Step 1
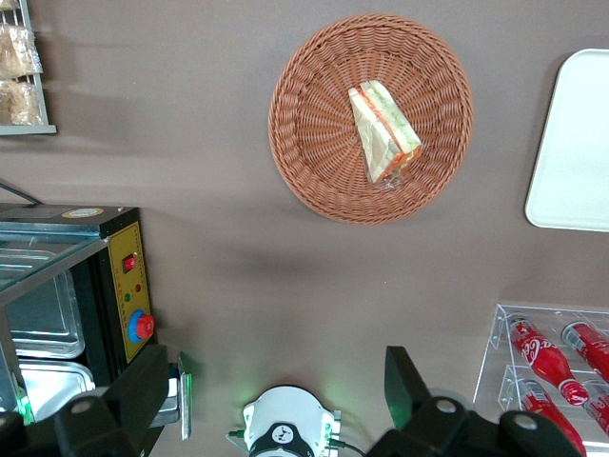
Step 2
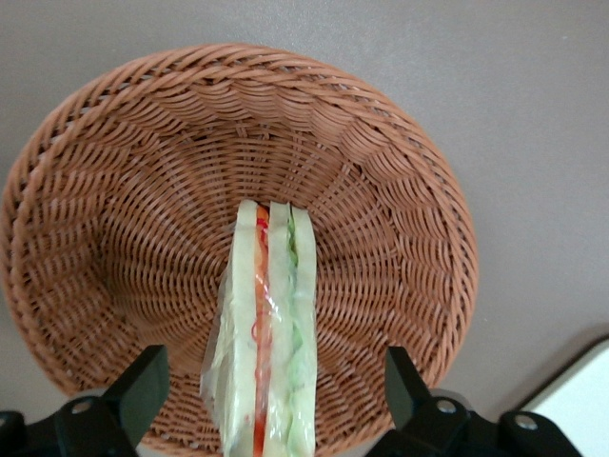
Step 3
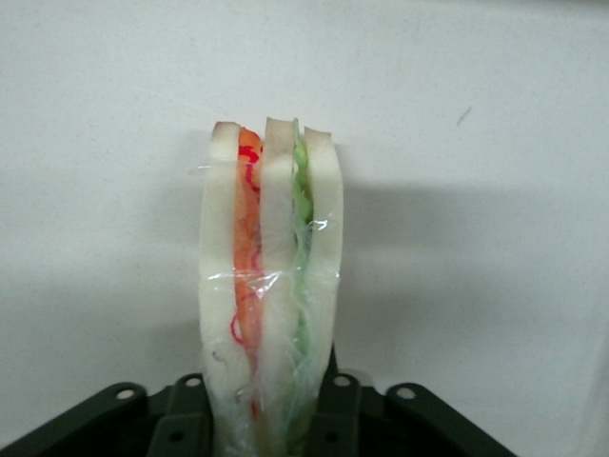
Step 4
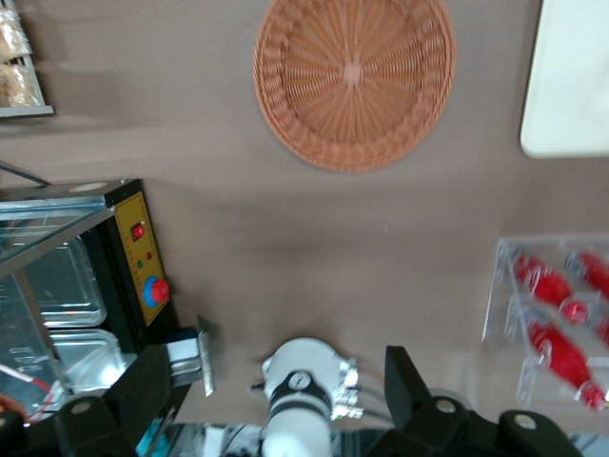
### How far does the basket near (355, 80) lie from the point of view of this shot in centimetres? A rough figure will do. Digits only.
58

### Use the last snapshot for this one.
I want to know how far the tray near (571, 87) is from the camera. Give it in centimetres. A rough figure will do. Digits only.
57

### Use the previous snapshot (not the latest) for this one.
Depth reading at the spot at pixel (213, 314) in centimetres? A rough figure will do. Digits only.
12

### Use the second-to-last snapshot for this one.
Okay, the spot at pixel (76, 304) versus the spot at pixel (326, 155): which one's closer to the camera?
spot at pixel (326, 155)

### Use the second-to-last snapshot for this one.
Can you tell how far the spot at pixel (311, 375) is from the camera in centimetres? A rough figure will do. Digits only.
11

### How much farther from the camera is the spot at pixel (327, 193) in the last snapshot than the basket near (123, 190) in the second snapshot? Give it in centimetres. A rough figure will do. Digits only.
41

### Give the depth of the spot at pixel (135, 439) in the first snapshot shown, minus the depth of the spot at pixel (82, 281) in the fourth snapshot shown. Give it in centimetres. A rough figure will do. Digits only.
-53

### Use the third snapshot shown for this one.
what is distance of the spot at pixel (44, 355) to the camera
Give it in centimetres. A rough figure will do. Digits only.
19

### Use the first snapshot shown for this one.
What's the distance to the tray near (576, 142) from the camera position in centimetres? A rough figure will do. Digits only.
57

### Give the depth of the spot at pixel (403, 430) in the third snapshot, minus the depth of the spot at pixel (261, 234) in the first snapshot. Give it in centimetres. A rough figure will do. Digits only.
-55

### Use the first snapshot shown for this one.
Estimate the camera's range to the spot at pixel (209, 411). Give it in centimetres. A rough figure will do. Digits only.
78

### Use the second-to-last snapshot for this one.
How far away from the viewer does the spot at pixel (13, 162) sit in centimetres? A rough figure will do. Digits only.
17

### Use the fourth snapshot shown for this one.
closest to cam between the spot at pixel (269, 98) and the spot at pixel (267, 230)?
spot at pixel (269, 98)

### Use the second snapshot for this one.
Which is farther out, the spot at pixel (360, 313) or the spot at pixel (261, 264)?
spot at pixel (360, 313)

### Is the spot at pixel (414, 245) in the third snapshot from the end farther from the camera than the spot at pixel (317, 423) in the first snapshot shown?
No

